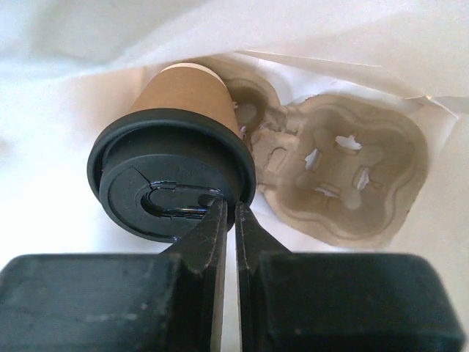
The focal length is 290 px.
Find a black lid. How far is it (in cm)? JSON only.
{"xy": [162, 163], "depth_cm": 13.3}
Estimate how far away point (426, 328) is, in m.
0.03
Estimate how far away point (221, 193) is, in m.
0.14
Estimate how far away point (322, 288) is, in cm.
3.2
